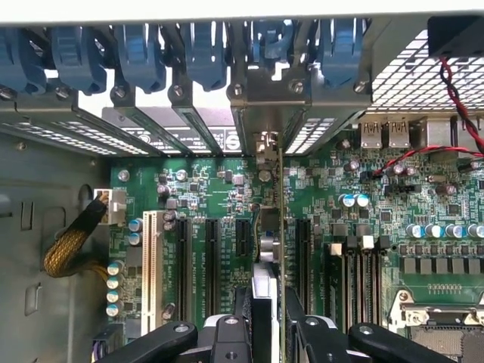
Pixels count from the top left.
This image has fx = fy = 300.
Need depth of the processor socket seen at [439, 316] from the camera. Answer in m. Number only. 0.195
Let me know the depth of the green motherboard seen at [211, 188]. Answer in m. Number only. 0.211
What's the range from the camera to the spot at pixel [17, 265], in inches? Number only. 5.5
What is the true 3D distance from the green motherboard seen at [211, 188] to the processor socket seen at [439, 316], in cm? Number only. 17.6
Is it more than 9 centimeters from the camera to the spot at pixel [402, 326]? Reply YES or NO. YES
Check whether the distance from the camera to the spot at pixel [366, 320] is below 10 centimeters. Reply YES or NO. NO
